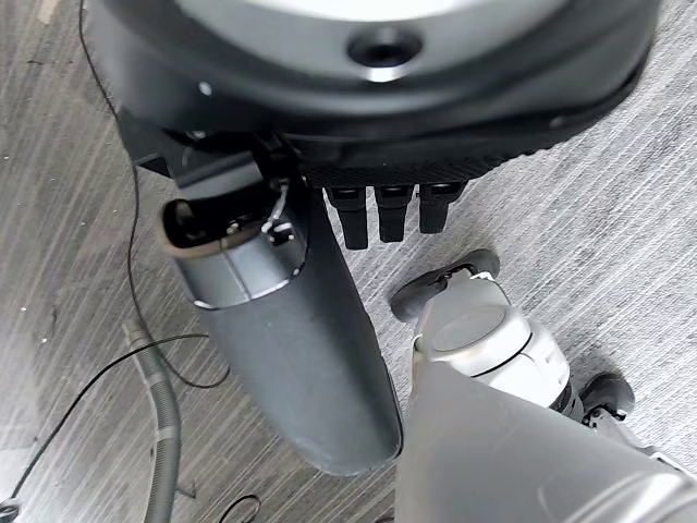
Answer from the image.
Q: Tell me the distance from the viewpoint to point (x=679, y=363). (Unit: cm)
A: 53.2 cm
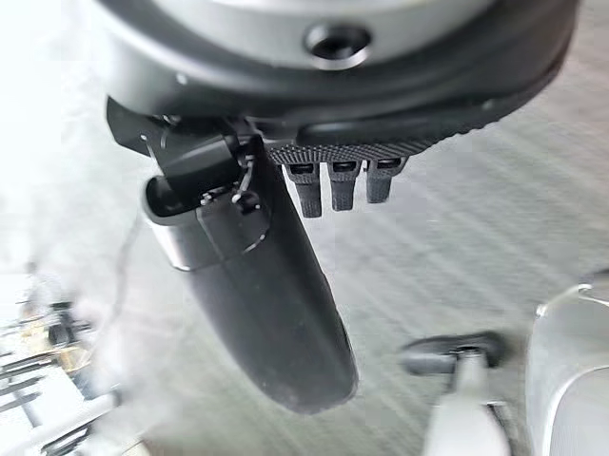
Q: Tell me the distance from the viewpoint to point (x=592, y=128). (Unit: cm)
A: 47.5 cm
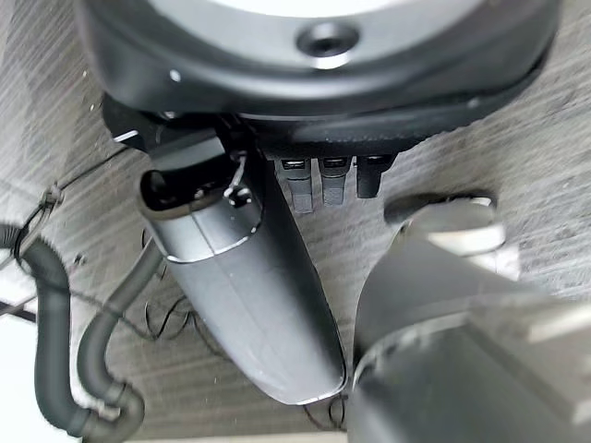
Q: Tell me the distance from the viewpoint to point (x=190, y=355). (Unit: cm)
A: 89.0 cm
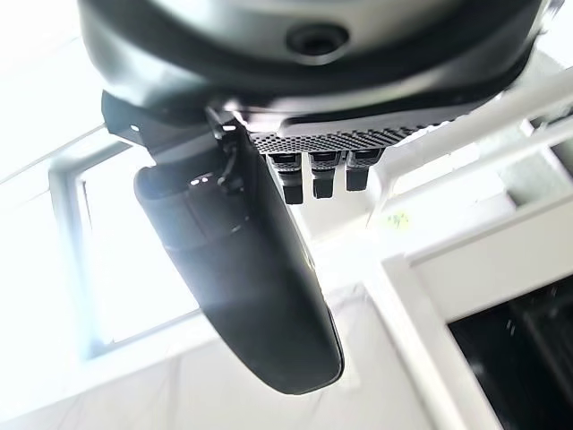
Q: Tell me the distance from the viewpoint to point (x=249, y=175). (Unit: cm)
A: 7.0 cm
